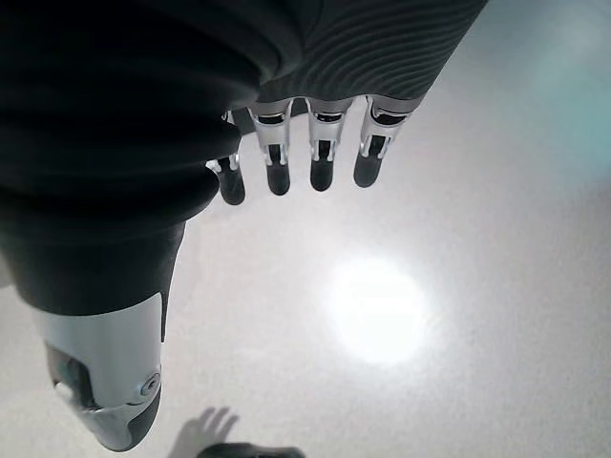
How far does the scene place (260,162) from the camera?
614 mm

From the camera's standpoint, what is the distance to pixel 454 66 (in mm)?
704

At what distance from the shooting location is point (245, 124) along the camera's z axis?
0.655 m

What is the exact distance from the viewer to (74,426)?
1.507 feet
